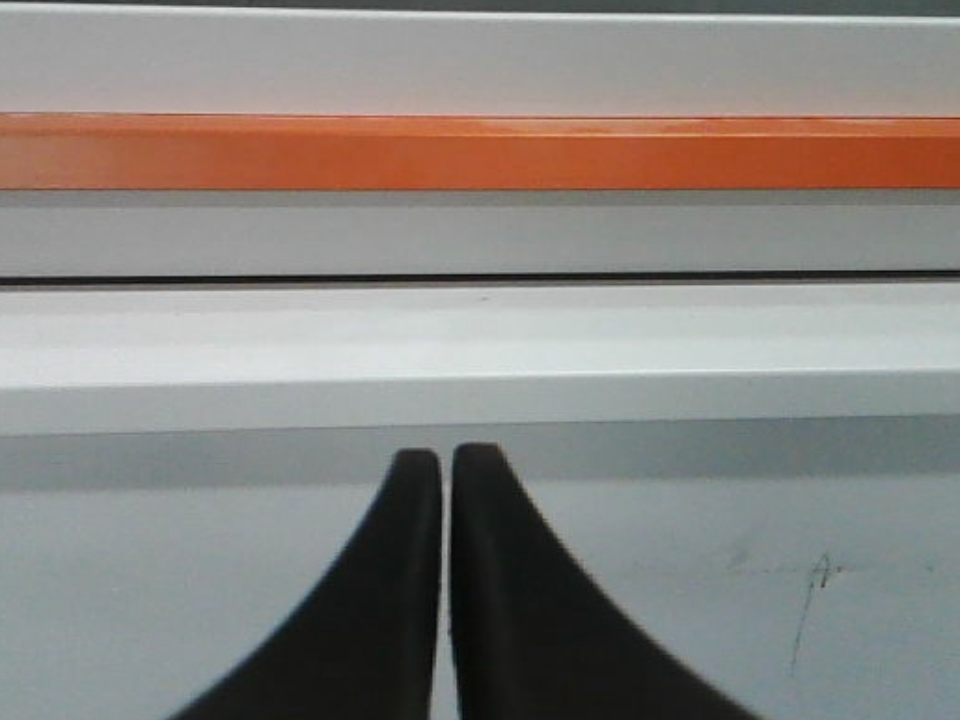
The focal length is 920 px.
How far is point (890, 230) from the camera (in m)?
0.37
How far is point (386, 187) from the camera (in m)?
0.32
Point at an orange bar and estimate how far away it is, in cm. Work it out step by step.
Pixel: (146, 152)
Edges: (467, 118), (467, 189)
Apparent span = 189 - 118 = 71 px
True span ~ 2.6 cm
Depth = focal length * true span / apparent span = 920 * 2.6 / 71 = 33.7 cm
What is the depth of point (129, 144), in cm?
31.1
